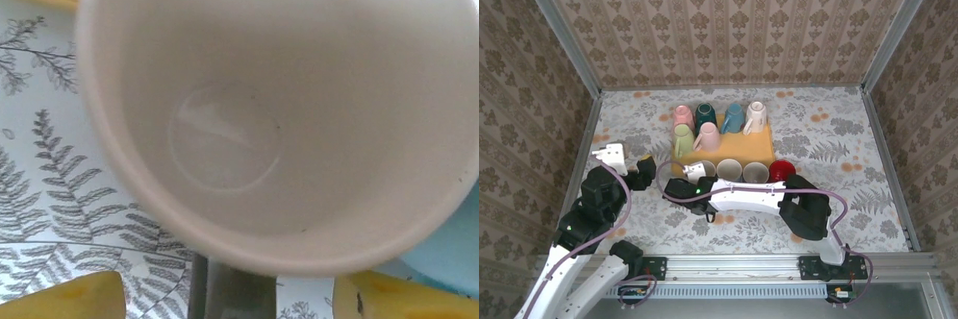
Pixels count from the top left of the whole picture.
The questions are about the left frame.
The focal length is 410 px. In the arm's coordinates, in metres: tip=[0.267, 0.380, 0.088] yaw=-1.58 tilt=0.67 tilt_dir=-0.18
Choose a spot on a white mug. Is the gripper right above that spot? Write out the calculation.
White mug: at (284, 73)
Going straight down, the gripper lands at: (230, 289)
Offset right in the picture ≈ 0.023 m
Offset up in the picture ≈ 0.062 m
Picture right, in the arm's axes = (cos(yaw), sin(yaw)) = (cos(-1.58), sin(-1.58)) = (-0.009, -1.000)
Picture up, in the arm's axes = (-sin(yaw), cos(yaw)) = (1.000, -0.009)
Move = offset right × picture right + offset up × picture up = 0.023 × (-0.009, -1.000) + 0.062 × (1.000, -0.009) = (0.062, -0.024) m
New position = tip + move = (0.267, 0.380) + (0.062, -0.024) = (0.329, 0.356) m
Distance to move = √(0.062² + (-0.024)²) = 0.066 m
Lined up (within 0.02 m)? 0.066 ≥ 0.02, so no
